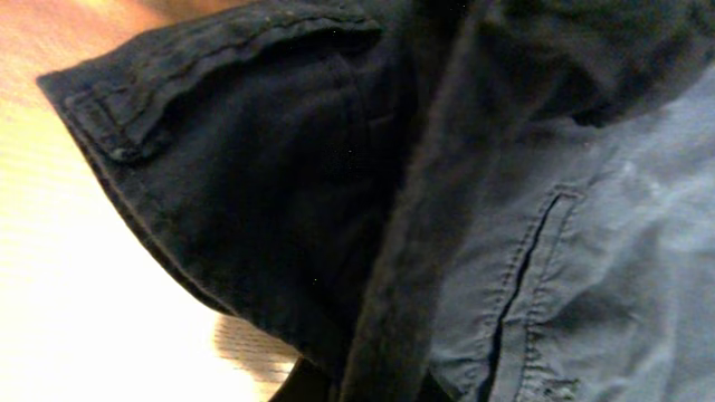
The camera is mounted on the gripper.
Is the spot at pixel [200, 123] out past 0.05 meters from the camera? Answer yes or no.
Yes.
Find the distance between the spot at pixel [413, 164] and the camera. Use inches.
Its depth is about 5.3 inches.
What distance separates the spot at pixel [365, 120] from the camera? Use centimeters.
Roughly 13.7 centimeters.
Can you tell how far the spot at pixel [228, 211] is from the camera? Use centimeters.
11.9 centimeters or so.
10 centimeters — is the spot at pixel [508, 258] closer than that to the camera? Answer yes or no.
No.
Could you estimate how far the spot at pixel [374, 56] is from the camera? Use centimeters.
Roughly 13.3 centimeters.
